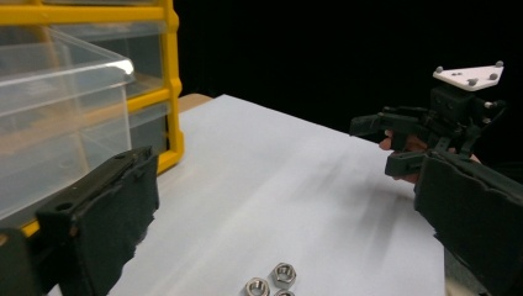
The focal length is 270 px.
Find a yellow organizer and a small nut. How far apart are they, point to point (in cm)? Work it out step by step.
Yellow organizer: pixel (62, 15), depth ≈ 21.9 cm
Small nut: pixel (284, 273), depth ≈ 27.1 cm
Difference across the image ≈ 30.2 cm
Depth difference = 27.1 - 21.9 = 5.2 cm
Distance = sqrt(difference across the image^2 + depth difference^2) = sqrt(30.2^2 + 5.2^2) = 30.6 cm
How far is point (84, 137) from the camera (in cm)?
18.6
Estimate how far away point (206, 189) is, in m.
0.369
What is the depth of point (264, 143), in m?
0.488
